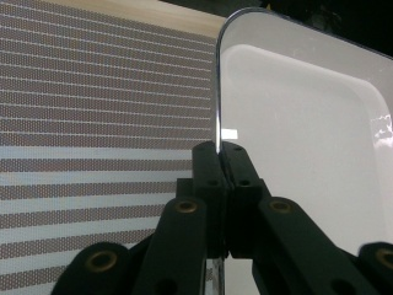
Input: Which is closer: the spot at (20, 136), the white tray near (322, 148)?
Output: the white tray near (322, 148)
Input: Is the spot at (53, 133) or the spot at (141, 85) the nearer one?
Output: the spot at (53, 133)
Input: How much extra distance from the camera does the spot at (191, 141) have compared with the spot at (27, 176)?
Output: 7.5 centimeters
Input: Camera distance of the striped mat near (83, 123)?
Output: 25.2 centimeters
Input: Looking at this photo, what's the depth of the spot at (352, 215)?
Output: 19.1 centimeters
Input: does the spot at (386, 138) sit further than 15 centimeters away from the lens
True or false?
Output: true
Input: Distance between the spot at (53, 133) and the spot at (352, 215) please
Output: 25.3 centimeters
